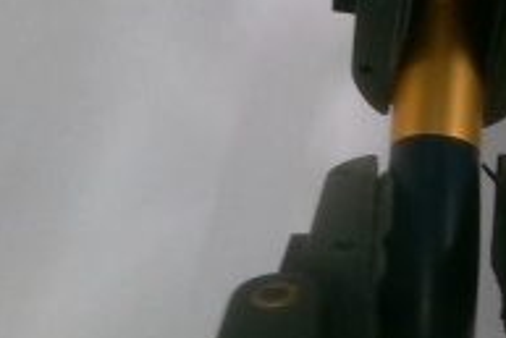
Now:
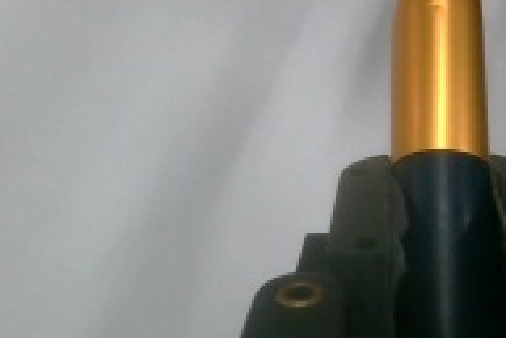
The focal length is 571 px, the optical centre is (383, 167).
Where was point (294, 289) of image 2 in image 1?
on the gripper
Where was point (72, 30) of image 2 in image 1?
out of view
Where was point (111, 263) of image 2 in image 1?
[15, 325]
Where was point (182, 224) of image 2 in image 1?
[92, 265]
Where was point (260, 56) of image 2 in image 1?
[164, 38]
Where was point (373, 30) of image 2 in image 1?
out of view
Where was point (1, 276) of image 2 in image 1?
out of view
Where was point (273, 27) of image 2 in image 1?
out of view
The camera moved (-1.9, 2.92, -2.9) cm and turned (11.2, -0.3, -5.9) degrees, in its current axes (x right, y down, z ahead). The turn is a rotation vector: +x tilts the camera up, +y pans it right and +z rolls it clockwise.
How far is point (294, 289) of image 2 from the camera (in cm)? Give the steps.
Match in image 1: it moves with the camera, so can't triangulate
Depth by eye ≈ 7.0 cm
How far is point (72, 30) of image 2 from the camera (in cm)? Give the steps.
Match in image 1: out of view, so can't triangulate
Depth by eye ≈ 20.1 cm
